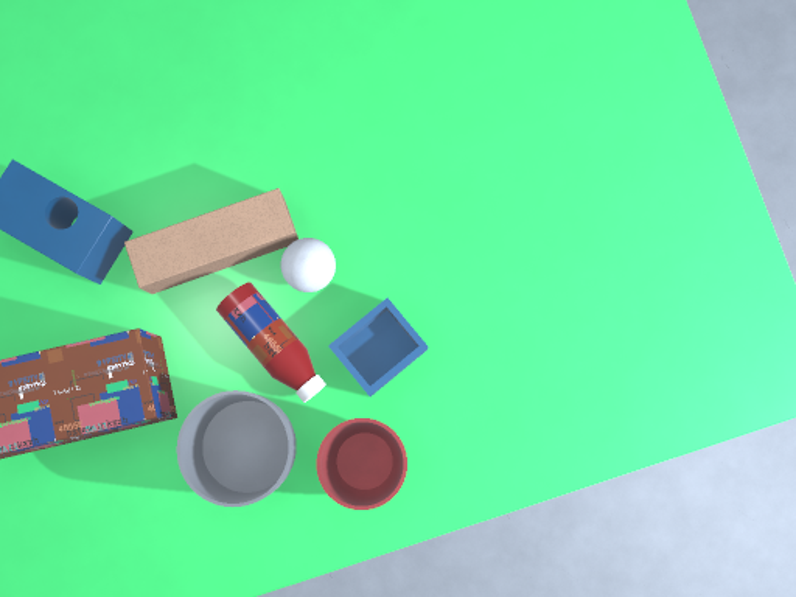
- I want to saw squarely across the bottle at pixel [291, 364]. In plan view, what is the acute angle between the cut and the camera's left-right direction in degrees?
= 38
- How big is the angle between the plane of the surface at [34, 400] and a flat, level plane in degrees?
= 0
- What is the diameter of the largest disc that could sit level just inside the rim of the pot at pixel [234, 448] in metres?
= 0.106
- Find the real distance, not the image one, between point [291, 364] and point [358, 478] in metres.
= 0.140
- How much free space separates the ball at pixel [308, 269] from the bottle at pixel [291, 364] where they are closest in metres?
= 0.029
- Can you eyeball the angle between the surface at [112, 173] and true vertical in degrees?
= 90
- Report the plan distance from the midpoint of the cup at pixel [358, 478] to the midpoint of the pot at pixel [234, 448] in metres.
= 0.125
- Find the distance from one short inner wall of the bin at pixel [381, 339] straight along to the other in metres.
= 0.066
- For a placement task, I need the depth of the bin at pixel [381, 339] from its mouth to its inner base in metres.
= 0.029
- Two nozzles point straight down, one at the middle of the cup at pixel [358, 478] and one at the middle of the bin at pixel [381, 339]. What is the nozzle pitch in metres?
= 0.119
